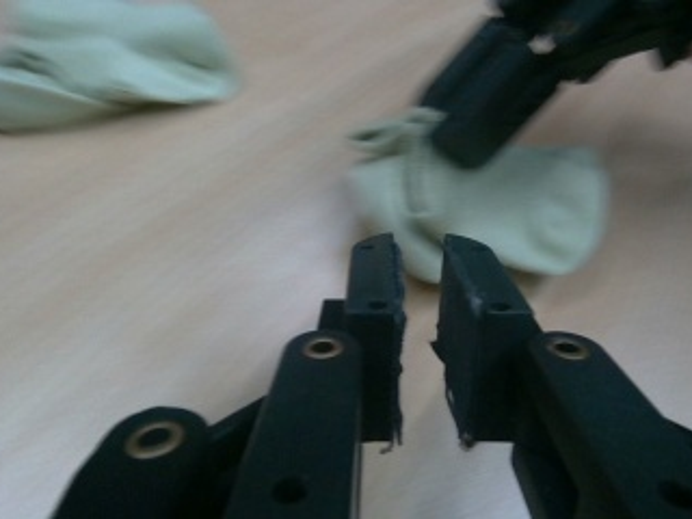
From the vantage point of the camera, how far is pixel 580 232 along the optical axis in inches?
6.74

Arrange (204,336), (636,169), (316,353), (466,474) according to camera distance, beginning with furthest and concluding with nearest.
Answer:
(636,169) > (204,336) > (466,474) > (316,353)

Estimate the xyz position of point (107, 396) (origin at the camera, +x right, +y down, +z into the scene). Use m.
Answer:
(-0.066, 0.038, 0.134)

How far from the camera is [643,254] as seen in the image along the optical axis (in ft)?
0.605

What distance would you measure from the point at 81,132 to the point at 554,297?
0.203m

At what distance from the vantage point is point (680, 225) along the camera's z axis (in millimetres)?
197

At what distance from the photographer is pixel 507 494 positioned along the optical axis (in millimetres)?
123

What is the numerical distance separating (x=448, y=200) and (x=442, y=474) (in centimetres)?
9.0

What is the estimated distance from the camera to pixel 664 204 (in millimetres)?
206

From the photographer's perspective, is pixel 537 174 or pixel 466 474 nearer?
pixel 466 474

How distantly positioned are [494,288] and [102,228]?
146mm

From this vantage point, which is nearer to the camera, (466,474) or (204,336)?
(466,474)

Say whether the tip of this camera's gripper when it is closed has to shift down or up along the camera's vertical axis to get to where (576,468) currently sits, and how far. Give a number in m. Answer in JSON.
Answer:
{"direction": "down", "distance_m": 0.017}

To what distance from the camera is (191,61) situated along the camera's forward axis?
8.95 inches

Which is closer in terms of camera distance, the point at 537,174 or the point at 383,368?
the point at 383,368

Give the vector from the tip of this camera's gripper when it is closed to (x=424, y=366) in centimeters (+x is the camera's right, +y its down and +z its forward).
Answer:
(0.8, 2.6, 3.4)

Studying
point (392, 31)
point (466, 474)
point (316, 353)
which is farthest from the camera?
point (392, 31)

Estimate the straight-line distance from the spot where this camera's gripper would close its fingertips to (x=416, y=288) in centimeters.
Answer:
5.3

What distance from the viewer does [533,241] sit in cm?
16.9

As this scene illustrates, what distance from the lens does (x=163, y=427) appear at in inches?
2.46

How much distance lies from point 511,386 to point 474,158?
10.5cm

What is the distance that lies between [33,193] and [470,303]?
0.174 meters

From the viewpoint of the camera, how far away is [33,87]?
190mm

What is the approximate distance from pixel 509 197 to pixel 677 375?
3.27 inches

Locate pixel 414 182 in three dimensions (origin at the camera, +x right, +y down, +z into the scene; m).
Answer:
(0.024, -0.027, 0.165)

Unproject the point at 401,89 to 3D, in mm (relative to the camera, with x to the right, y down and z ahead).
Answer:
(30, -90, 248)

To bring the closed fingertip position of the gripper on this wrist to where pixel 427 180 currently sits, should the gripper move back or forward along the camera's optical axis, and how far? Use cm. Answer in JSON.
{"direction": "forward", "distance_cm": 5.1}
